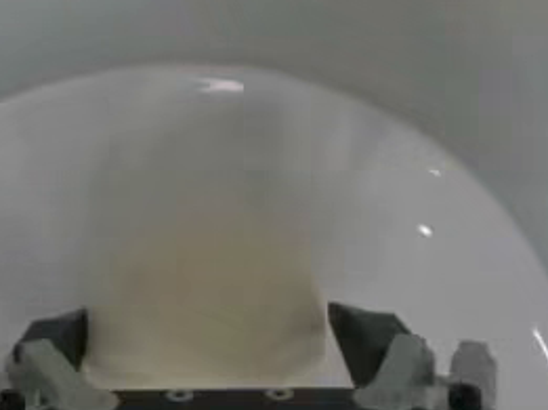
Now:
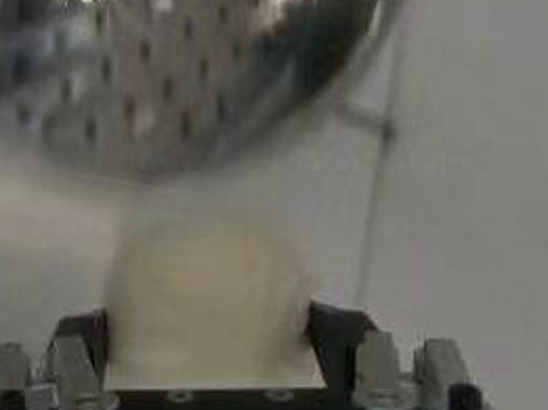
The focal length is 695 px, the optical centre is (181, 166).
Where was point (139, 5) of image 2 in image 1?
out of view
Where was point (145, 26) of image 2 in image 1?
out of view
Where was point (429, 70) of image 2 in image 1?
out of view
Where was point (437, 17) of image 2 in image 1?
out of view
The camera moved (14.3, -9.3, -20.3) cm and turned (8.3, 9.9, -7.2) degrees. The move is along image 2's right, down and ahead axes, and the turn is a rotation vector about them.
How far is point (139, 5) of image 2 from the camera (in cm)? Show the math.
Match in image 1: out of view, so can't triangulate
Depth by eye ≈ 37.2 cm
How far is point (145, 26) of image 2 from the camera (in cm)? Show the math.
Match in image 1: out of view, so can't triangulate
Depth by eye ≈ 37.4 cm
